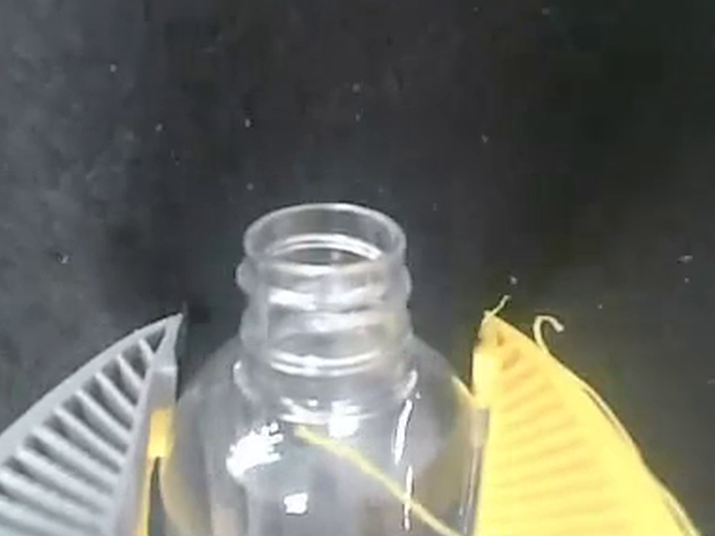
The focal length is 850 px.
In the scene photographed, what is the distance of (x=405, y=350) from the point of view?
11.2 centimetres

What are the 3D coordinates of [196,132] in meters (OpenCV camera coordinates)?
(-0.022, -0.018, 0.114)

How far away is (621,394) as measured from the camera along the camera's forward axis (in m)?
0.147

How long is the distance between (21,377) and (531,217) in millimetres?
82

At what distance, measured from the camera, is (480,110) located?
11.7cm

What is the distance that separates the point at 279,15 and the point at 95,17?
23mm

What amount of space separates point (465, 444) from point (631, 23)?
5.9 cm

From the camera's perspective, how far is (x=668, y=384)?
5.76 inches

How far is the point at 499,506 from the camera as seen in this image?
0.315 feet

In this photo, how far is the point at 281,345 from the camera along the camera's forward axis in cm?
10.9

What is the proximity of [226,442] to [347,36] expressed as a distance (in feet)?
0.178

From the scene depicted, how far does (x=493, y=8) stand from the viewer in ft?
0.360

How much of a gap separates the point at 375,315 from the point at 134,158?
3.9 cm

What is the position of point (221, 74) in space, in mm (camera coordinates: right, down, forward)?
(-18, -25, 110)

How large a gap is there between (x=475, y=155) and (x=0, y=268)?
0.229 ft

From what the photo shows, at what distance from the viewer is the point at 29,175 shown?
0.377ft

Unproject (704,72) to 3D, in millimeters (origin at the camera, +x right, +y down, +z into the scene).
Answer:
(47, -27, 118)

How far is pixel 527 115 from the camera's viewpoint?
118 mm
